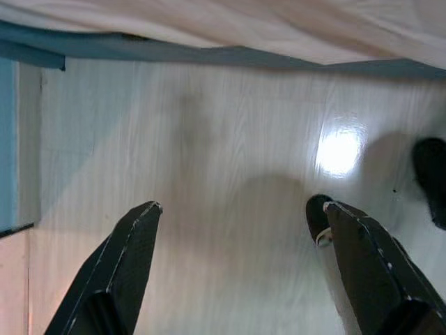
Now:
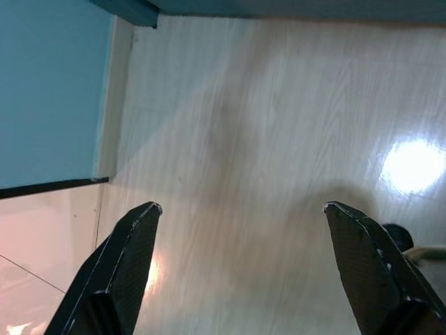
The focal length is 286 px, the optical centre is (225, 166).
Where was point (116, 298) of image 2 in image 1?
on the gripper
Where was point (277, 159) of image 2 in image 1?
[194, 191]
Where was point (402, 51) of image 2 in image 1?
[286, 90]
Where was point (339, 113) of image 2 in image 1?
[242, 146]
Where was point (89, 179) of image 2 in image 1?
[10, 229]
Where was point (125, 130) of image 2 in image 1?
[45, 173]
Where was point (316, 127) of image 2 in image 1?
[224, 159]
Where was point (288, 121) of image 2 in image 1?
[199, 156]
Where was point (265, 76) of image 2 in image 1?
[175, 115]
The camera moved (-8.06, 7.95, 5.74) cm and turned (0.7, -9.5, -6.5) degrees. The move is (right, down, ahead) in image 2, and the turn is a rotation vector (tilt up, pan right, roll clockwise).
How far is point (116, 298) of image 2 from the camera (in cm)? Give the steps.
Match in image 1: it moves with the camera, so can't triangulate
Depth ≈ 7.0 cm
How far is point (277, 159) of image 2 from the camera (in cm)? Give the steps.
Match in image 1: (194, 191)
Lens distortion: small
Without the rotation = (194, 191) rotated by (-0.7, 9.5, 6.5) degrees = (239, 193)
Parallax in x = 239 − 277 = -38 px
Pixels from centre = 239 − 225 = 14 px
Depth = (focal length × move right − pixels from centre × move ahead) ÷ parallax = (286 × (-8.06) − 14 × 5.74) ÷ (-38) = (-2305.16 − 80.36) ÷ (-38) = -2385.52 ÷ (-38) = 62.8 cm
